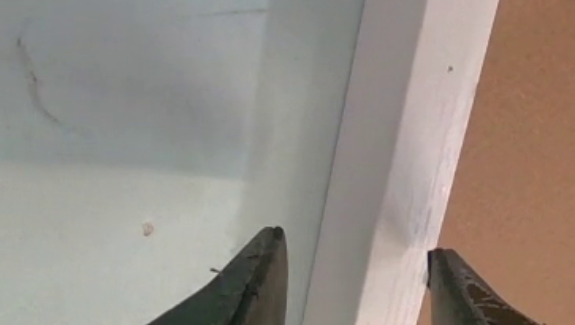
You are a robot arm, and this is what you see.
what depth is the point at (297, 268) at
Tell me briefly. Depth: 6.7 inches.
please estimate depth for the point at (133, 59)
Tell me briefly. 5.5 inches, roughly.
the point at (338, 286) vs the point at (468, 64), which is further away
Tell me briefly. That would be the point at (338, 286).
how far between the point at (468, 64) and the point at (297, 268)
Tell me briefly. Roughly 2.6 inches in a straight line.
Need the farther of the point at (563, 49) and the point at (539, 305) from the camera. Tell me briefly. The point at (539, 305) is farther.
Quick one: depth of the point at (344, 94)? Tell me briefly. Roughly 6.2 inches.
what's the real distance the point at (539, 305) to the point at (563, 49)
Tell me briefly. I get 2.9 inches.
